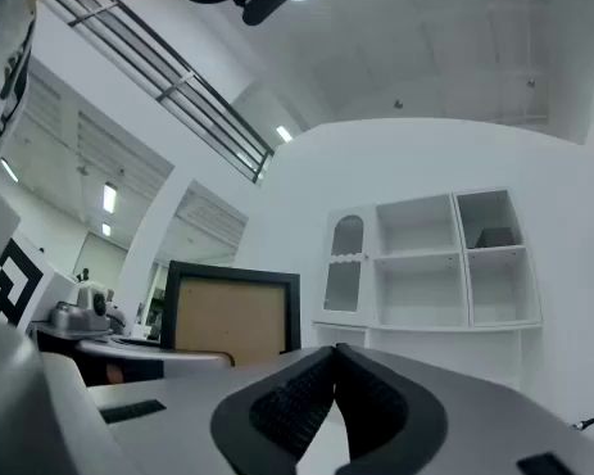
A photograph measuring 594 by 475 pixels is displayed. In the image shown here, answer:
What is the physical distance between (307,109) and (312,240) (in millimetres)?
3511

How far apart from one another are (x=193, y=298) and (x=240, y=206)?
92.62 inches

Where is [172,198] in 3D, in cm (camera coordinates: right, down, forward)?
(-121.5, -38.3, 178.4)

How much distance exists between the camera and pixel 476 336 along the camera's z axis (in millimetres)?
588

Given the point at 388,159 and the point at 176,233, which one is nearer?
the point at 388,159

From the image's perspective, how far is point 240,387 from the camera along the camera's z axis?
0.057 metres

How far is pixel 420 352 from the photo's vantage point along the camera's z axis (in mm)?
724

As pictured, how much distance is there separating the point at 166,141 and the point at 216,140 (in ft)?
3.166

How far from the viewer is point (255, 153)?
298.3 cm

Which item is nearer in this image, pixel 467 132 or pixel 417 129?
pixel 467 132

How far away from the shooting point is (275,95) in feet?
11.587

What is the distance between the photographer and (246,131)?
2909 mm

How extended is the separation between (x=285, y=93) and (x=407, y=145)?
3171 mm

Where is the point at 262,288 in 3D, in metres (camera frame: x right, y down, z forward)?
(-0.031, 0.043, 0.166)

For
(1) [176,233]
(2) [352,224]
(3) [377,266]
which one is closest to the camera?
(3) [377,266]

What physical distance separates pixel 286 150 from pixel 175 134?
1506mm

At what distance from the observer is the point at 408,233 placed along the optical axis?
104.1 cm

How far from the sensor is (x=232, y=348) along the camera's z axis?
0.144 meters

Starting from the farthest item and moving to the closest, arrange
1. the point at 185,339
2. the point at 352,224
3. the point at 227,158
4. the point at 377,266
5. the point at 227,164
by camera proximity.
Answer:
the point at 227,158, the point at 227,164, the point at 352,224, the point at 377,266, the point at 185,339

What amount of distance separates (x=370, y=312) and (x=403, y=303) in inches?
10.99

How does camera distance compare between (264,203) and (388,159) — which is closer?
(388,159)

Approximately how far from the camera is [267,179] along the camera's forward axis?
2.707 meters

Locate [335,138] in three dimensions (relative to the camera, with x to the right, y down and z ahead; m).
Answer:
(0.424, -1.193, 2.157)
